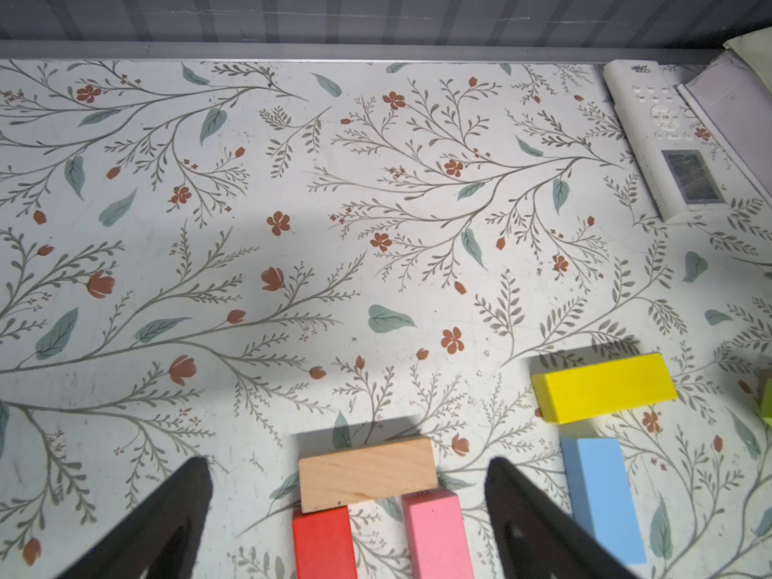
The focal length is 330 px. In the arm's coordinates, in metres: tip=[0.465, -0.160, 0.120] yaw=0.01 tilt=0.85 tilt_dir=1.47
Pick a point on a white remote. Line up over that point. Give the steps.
White remote: pixel (672, 153)
Going straight down, the gripper lands at: (323, 447)
Gap right in the picture ≈ 0.288 m
Gap up in the picture ≈ 0.210 m
Picture right, in the arm's axes = (cos(yaw), sin(yaw)) = (cos(0.01), sin(0.01)) = (1.000, 0.010)
Picture up, in the arm's axes = (-sin(yaw), cos(yaw)) = (-0.010, 1.000)
Move = gap right · picture right + gap up · picture up = 0.288 · (1.000, 0.010) + 0.210 · (-0.010, 1.000) = (0.286, 0.213) m
New position = tip + move = (0.465, -0.160) + (0.286, 0.213) = (0.751, 0.053) m
Distance to move = √(0.286² + 0.213²) = 0.357 m
Lined up to begin with (within 0.02 m)? 0.357 ≥ 0.02, so no
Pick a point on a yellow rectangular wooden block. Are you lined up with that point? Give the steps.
Yellow rectangular wooden block: pixel (583, 392)
Going straight down, the gripper lands at: (323, 447)
Gap right in the picture ≈ 0.162 m
Gap up in the picture ≈ 0.029 m
Picture right, in the arm's axes = (cos(yaw), sin(yaw)) = (cos(0.01), sin(0.01)) = (1.000, 0.010)
Picture up, in the arm's axes = (-sin(yaw), cos(yaw)) = (-0.010, 1.000)
Move = gap right · picture right + gap up · picture up = 0.162 · (1.000, 0.010) + 0.029 · (-0.010, 1.000) = (0.162, 0.031) m
New position = tip + move = (0.465, -0.160) + (0.162, 0.031) = (0.627, -0.129) m
Distance to move = √(0.162² + 0.031²) = 0.165 m
Lined up (within 0.02 m)? 0.165 ≥ 0.02, so no
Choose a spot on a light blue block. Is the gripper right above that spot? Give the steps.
Light blue block: pixel (595, 471)
Going straight down, the gripper lands at: (323, 447)
Gap right in the picture ≈ 0.159 m
Gap up in the picture ≈ -0.013 m
Picture right, in the arm's axes = (cos(yaw), sin(yaw)) = (cos(0.01), sin(0.01)) = (1.000, 0.010)
Picture up, in the arm's axes = (-sin(yaw), cos(yaw)) = (-0.010, 1.000)
Move = gap right · picture right + gap up · picture up = 0.159 · (1.000, 0.010) + (-0.013) · (-0.010, 1.000) = (0.159, -0.011) m
New position = tip + move = (0.465, -0.160) + (0.159, -0.011) = (0.624, -0.171) m
Distance to move = √(0.159² + (-0.011)²) = 0.159 m
Lined up (within 0.02 m)? 0.159 ≥ 0.02, so no
